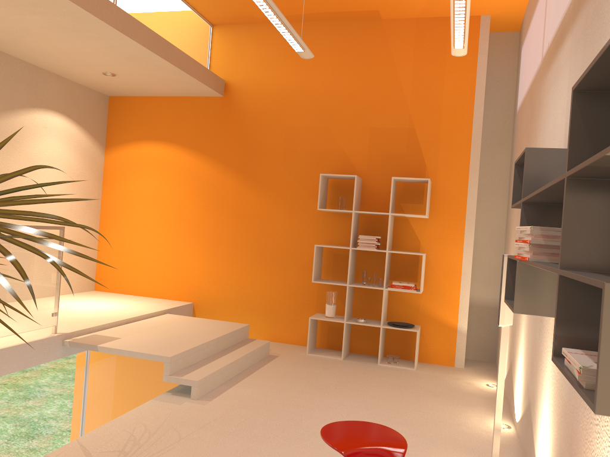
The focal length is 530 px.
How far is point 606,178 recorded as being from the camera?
1.48 m

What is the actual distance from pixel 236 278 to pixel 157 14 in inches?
121

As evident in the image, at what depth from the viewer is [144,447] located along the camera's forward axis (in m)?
3.17

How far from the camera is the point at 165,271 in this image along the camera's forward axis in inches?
266

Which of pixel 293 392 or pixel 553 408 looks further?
pixel 293 392

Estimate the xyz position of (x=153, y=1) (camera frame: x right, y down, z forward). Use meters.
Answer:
(-1.55, -2.32, 5.40)

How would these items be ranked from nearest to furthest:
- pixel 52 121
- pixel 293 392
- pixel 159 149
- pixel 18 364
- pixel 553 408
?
pixel 553 408, pixel 18 364, pixel 293 392, pixel 52 121, pixel 159 149

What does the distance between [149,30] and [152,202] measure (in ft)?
8.09

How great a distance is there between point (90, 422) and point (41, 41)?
360 cm

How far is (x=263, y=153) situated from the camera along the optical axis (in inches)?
253

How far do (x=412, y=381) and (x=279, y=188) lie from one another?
2.70 m

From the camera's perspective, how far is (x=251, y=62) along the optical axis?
649 cm

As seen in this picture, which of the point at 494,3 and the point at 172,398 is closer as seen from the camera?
the point at 172,398

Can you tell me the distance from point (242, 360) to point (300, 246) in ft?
5.75

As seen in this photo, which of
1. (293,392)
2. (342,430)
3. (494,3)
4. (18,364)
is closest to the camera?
(342,430)

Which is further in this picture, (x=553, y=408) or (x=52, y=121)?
(x=52, y=121)

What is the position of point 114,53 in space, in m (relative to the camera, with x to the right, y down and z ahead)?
(-1.85, -1.71, 5.15)

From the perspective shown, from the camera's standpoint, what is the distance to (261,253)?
6.40m

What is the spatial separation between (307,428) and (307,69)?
421cm

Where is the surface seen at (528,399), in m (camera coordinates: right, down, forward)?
(1.48, 1.14, 3.51)

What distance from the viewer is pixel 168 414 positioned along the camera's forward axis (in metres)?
3.73

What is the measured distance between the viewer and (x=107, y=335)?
4694mm

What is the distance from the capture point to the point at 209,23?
656 cm
